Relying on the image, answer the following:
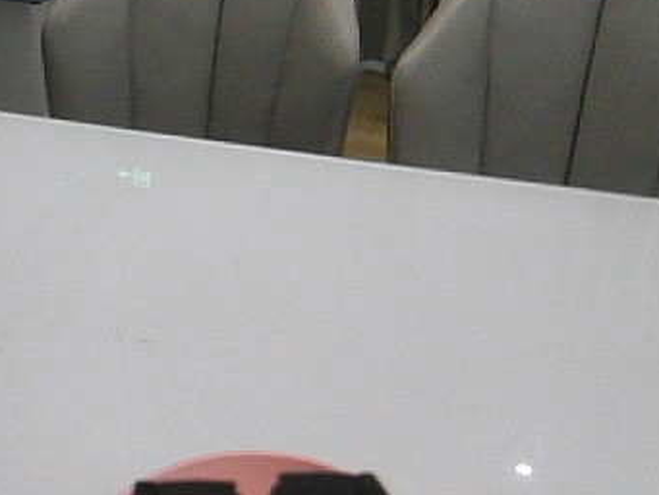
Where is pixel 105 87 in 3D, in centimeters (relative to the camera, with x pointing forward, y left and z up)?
(142.7, 33.9, 24.2)

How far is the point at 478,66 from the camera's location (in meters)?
1.296

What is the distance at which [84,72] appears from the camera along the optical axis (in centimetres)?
140.1

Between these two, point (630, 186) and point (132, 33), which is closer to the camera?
point (630, 186)

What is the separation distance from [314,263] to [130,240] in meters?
0.147

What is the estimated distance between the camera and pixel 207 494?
104 mm

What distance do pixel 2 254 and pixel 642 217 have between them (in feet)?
1.772

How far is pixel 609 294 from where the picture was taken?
71.8 centimetres

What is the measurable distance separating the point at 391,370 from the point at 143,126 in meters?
0.974

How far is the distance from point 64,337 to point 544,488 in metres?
0.306

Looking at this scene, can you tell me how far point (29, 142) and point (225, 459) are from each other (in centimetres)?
60.8

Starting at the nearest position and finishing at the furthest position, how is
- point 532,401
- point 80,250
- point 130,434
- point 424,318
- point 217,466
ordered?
point 217,466
point 130,434
point 532,401
point 424,318
point 80,250

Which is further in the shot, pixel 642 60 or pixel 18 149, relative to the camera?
pixel 642 60

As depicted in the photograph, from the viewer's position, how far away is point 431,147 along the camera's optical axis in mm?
1291

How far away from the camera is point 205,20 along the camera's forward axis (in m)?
1.440

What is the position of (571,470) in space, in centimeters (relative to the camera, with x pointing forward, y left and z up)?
(52.3, -12.8, -12.0)

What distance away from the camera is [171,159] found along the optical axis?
91.7 cm

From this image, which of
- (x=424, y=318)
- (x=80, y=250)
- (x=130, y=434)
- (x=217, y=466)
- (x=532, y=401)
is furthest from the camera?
(x=80, y=250)

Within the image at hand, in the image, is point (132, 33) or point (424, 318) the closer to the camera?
point (424, 318)

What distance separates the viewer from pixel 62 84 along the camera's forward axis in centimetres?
139.6

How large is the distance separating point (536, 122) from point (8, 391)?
0.944m

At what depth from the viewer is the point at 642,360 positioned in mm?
634

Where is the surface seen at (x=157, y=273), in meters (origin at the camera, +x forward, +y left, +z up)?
(0.694, 0.127, -0.019)
